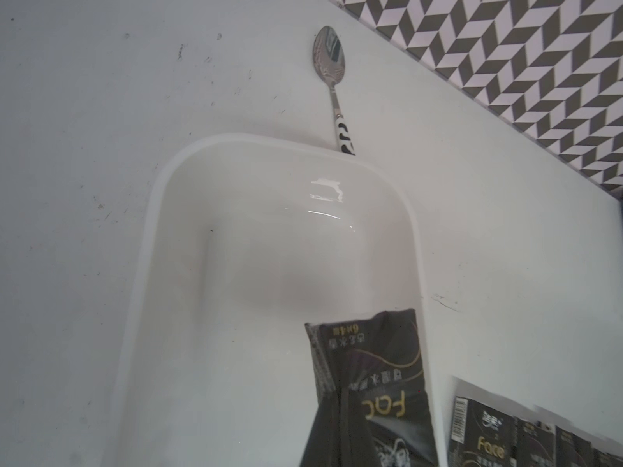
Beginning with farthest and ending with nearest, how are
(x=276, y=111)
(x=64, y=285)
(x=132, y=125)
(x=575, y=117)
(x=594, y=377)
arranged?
(x=575, y=117) > (x=594, y=377) > (x=276, y=111) > (x=132, y=125) > (x=64, y=285)

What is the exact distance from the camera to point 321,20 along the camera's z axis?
0.330m

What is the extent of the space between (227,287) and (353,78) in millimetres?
266

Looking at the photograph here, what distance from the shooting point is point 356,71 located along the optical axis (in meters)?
0.320

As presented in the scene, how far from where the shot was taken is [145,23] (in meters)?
0.251

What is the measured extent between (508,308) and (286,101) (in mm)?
318

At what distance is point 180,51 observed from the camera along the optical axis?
0.826 feet

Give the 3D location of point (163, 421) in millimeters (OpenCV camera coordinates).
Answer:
(-93, 111, 163)

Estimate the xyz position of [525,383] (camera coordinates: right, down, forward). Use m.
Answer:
(0.219, 0.145, 0.258)

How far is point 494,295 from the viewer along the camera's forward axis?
28.2 cm

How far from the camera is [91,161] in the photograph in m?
0.199

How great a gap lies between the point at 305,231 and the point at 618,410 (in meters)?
0.416

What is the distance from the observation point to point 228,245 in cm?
20.9

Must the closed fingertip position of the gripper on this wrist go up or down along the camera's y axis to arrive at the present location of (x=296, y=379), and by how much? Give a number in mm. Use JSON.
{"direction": "down", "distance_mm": 49}

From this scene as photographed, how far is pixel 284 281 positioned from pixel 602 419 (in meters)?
0.387

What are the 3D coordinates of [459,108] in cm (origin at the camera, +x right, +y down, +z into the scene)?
(20.8, -16.4, 36.9)

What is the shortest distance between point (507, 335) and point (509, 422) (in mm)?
84

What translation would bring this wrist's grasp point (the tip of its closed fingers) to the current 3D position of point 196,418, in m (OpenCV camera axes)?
(-0.077, 0.059, 0.075)

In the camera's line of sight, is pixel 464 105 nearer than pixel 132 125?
No

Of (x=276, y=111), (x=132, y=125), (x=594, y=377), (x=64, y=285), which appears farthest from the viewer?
(x=594, y=377)

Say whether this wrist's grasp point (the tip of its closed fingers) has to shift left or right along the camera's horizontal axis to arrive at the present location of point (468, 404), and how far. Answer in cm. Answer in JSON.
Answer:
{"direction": "right", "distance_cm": 13.5}

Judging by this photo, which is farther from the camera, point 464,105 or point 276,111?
point 464,105

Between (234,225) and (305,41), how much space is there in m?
0.229

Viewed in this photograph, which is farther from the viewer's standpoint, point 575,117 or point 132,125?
point 575,117

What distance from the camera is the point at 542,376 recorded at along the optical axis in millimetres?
269

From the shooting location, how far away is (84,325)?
0.167 m

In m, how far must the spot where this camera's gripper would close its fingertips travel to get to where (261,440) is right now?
0.118
